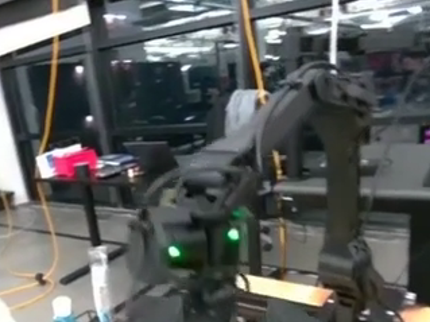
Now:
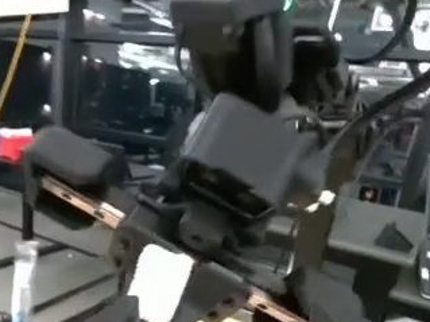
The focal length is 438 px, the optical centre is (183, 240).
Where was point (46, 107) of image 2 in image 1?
[88, 118]
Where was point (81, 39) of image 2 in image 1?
[108, 47]
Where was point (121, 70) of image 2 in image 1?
[152, 65]
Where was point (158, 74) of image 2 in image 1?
[188, 60]
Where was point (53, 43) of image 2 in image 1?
[83, 57]
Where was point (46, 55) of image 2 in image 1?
[78, 69]
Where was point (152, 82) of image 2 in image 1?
[184, 69]
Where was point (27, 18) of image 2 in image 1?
[55, 39]
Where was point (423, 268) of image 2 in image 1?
out of view
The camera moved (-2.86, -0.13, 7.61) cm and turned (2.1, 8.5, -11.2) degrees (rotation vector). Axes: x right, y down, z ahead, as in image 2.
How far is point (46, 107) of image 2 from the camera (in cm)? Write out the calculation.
In image 1: (88, 118)
Lens distortion: small
Corrected for the turn = (88, 118) rotated by (-2.1, -8.5, 11.2) degrees = (44, 108)
Disparity in x = 44 - 46 = -2 px, too small to triangulate
Depth ≈ 434.5 cm
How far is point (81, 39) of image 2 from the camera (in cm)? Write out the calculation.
In image 1: (108, 47)
Lens distortion: small
Corrected for the turn = (108, 47) rotated by (-2.1, -8.5, 11.2) degrees = (80, 43)
Disparity in y = 43 - 39 = 4 px, too small to triangulate
Depth ≈ 405.7 cm
